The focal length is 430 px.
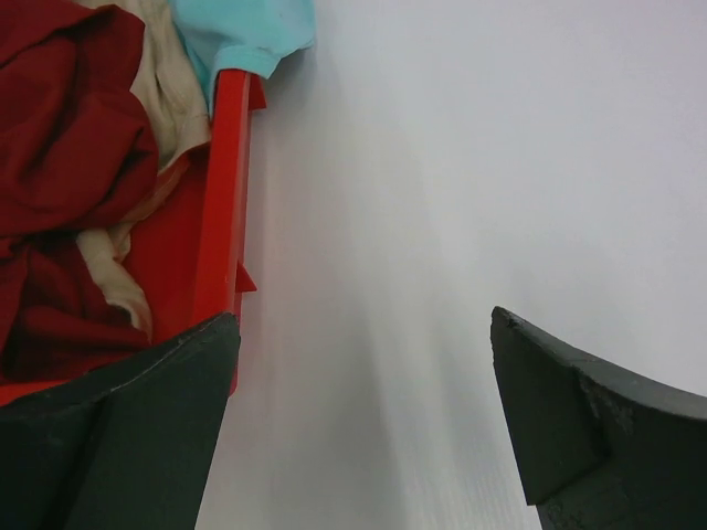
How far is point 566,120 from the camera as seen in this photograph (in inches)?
11.92

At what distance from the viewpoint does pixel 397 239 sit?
0.267m

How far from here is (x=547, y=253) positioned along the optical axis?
25.7 cm

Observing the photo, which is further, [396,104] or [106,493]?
[396,104]

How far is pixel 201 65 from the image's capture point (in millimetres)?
259

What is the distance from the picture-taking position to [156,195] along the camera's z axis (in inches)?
10.29

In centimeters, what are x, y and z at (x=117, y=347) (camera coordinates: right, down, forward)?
(-11.7, 3.9, 20.6)

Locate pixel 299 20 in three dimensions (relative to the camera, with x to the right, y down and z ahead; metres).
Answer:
(-0.040, -0.166, 0.289)

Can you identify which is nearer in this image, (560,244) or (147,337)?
(147,337)

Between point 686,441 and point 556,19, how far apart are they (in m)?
0.392

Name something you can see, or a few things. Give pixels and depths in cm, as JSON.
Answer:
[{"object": "red shirt", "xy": [61, 166], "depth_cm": 21.3}]

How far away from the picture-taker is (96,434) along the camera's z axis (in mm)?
72

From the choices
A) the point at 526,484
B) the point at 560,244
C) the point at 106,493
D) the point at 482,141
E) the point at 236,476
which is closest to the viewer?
the point at 106,493

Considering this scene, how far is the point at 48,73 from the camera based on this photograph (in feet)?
0.747

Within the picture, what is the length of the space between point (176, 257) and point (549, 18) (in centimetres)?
34.9

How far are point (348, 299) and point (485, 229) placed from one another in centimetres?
9.6

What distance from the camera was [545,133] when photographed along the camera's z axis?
29.9 centimetres

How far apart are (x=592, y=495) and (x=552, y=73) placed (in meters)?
0.326
